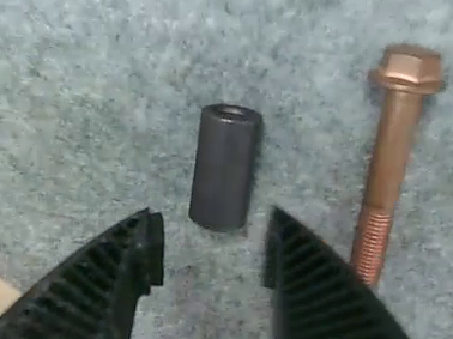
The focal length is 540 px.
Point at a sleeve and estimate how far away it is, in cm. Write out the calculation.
Pixel: (224, 167)
Edges: (218, 231), (234, 105)
Size in pixels = √((234 - 218)² + (231 - 105)²) = 127 px
Actual size ≈ 3.8 cm
Depth = focal length × actual size / size in pixels = 540 × 3.8 / 127 = 16.2 cm
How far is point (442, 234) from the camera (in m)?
0.169
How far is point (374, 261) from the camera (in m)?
0.167
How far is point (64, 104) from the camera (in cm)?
16.6
